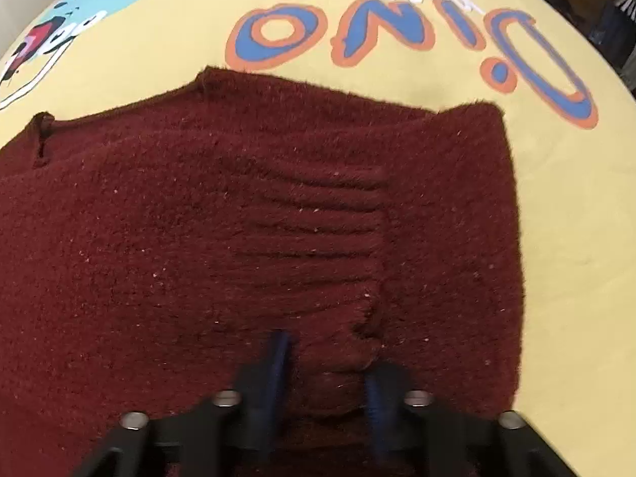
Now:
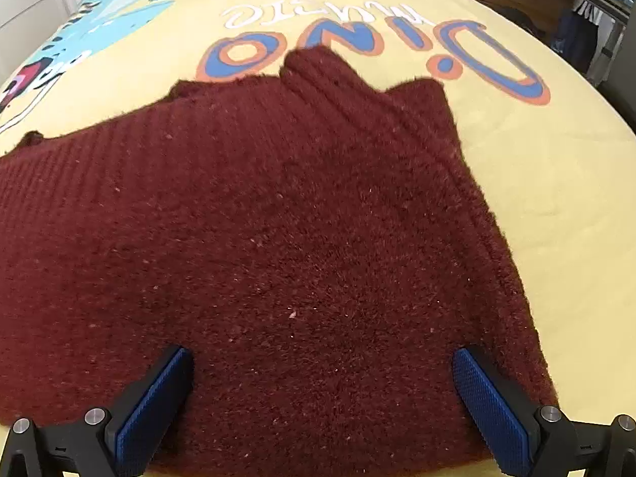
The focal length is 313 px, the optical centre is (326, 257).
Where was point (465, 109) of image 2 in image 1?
[519, 133]
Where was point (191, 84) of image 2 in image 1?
[221, 72]
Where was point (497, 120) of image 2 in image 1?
[548, 147]
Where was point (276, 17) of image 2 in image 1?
out of view
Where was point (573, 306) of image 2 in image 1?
[584, 359]
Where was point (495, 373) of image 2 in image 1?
on the gripper
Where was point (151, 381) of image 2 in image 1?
on the gripper
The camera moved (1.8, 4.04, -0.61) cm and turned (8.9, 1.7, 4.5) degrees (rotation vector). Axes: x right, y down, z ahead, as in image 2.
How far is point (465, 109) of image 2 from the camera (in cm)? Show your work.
In image 1: (519, 133)
Lens distortion: too large to triangulate
Depth by eye ≈ 19.3 cm
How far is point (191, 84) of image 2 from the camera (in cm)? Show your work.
In image 1: (221, 72)
Lens distortion: too large to triangulate
Depth by eye ≈ 18.4 cm
